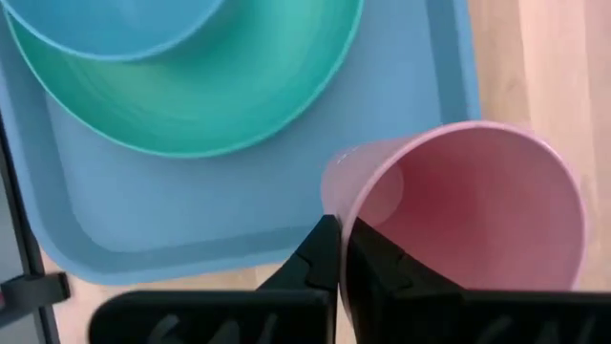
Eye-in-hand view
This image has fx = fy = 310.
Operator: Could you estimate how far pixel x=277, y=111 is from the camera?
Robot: 22.2 cm.
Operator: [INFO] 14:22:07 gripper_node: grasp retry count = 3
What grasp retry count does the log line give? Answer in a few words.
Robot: 3 retries
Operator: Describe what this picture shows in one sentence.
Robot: A black gripper holds the rim of a pink cup beside a blue tray that has a green dish and a blue bowl-like item on it, all over a light wooden surface.
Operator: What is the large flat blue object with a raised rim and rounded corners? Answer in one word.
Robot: Tray
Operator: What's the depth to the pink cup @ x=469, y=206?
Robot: 13.5 cm.
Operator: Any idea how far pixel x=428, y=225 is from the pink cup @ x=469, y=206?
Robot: 2.6 cm.
